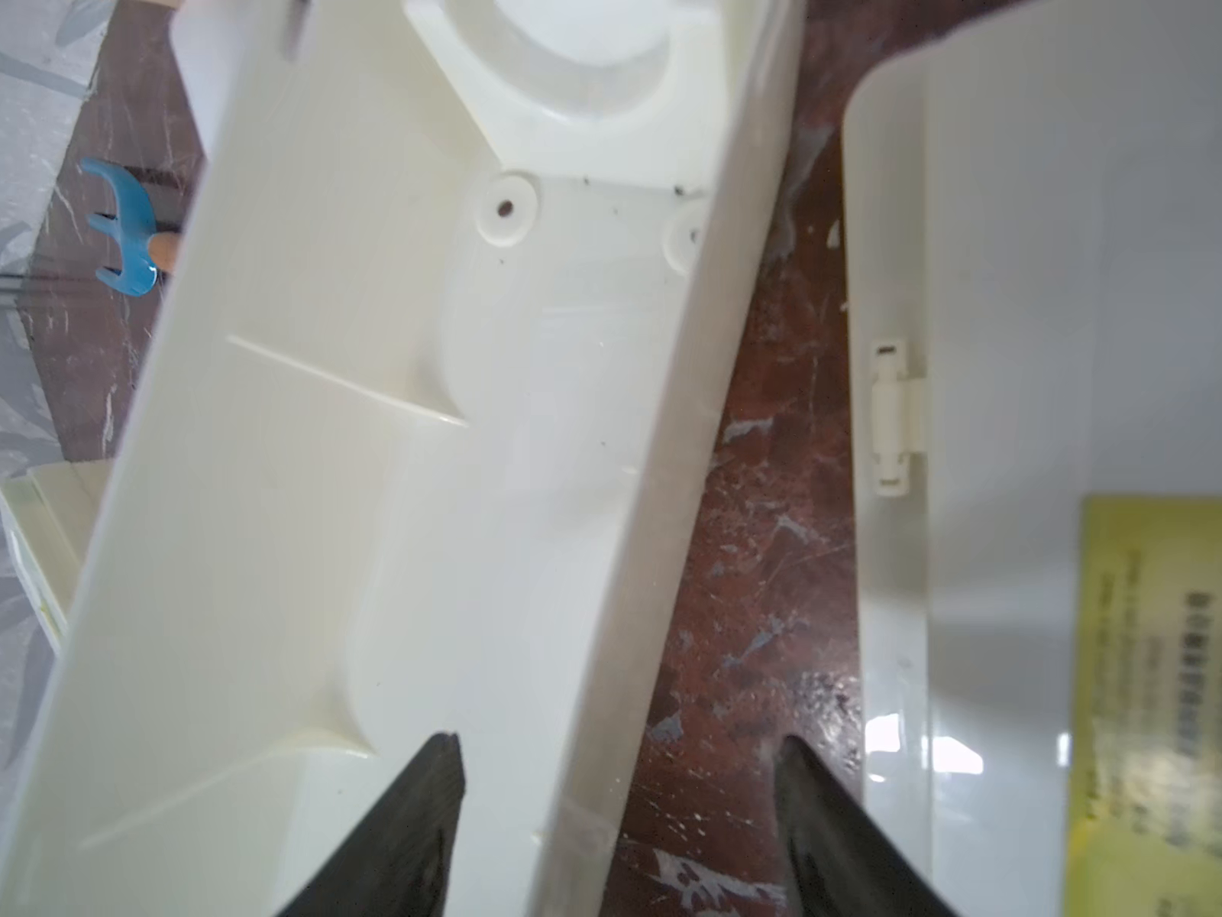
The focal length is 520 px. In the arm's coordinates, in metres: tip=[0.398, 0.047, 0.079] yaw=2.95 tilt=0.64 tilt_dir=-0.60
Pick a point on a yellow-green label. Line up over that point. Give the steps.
Yellow-green label: at (1216, 724)
Where the gripper would land: (750, 599)
Gap right in the picture ≈ 0.083 m
Gap up in the picture ≈ 0.018 m (measured parallel to the ground, though from here the point appears below the landing spot)
Picture right, in the arm's axes = (cos(yaw), sin(yaw)) = (cos(2.95), sin(2.95)) = (-0.982, 0.190)
Picture up, in the arm's axes = (-sin(yaw), cos(yaw)) = (-0.190, -0.982)
Move = gap right × picture right + gap up × picture up = 0.083 × (-0.982, 0.190) + 0.018 × (-0.190, -0.982) = (-0.085, -0.002) m
Goal = tip + move = (0.398, 0.047) + (-0.085, -0.002) = (0.313, 0.045) m
Distance to move = √((-0.085)² + (-0.002)²) = 0.085 m
Lined up to begin with (within 0.02 m)? 0.085 ≥ 0.02, so no
